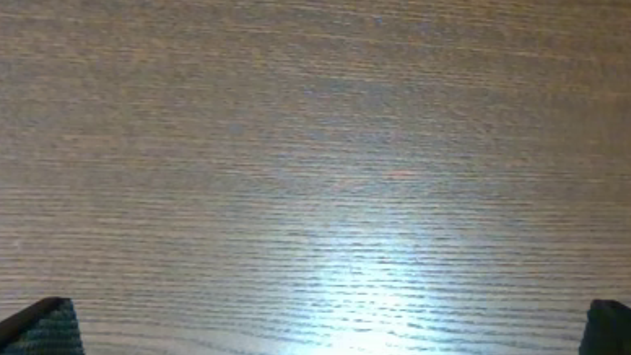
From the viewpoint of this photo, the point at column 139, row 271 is 22.0 cm away.
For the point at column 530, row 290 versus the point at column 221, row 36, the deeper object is the point at column 530, row 290.
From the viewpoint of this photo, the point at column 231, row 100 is 19.8 cm away.
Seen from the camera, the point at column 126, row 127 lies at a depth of 19.7 cm.
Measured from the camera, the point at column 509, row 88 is 21.1 cm away.
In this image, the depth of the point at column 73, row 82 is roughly 18.8 cm.
